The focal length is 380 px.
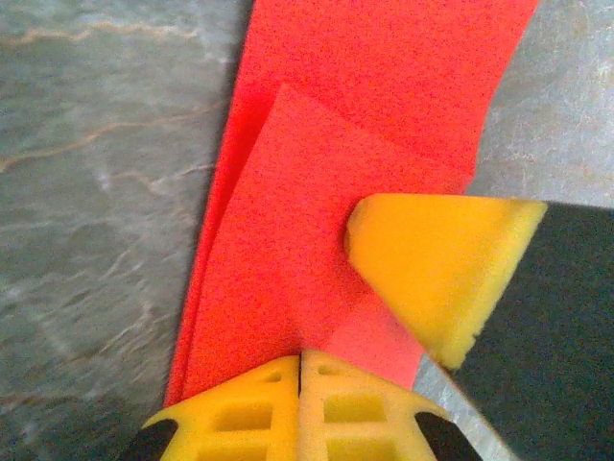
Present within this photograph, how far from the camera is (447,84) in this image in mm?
106

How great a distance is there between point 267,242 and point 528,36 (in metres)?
0.13

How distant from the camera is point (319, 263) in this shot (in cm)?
8.9

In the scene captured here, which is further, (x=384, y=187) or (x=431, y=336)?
(x=384, y=187)

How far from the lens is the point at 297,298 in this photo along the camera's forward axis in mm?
87

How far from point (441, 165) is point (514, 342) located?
61 mm

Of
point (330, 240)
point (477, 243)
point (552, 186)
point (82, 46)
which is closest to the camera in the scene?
point (82, 46)

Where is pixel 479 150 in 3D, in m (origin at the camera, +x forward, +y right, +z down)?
(0.133, 0.063, -0.029)

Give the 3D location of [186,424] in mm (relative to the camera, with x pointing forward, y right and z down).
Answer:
(61, -19, 31)

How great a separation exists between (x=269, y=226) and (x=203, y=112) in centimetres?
2.5

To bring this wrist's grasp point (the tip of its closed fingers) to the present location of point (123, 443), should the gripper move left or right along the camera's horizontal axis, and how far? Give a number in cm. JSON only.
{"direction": "left", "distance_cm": 3.3}

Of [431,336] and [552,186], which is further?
[552,186]

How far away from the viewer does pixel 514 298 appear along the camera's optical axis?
2.59 inches

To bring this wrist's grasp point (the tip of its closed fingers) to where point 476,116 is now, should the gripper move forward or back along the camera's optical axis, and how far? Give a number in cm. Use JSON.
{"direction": "forward", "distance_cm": 2.6}

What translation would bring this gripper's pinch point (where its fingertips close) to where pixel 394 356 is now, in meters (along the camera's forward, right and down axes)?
(0.029, 0.029, 0.006)

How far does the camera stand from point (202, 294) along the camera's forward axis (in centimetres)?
7.0

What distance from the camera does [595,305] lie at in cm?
6.3

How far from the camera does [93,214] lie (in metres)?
0.06

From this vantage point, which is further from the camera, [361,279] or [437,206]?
[361,279]

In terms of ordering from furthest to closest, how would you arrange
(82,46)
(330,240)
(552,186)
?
(552,186)
(330,240)
(82,46)

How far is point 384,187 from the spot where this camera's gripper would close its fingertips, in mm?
50

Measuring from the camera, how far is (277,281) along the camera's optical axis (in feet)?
0.27

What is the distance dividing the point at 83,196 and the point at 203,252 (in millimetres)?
21

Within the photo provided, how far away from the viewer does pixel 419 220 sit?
78 mm

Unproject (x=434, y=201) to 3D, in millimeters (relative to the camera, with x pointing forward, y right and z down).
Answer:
(78, 27, -6)
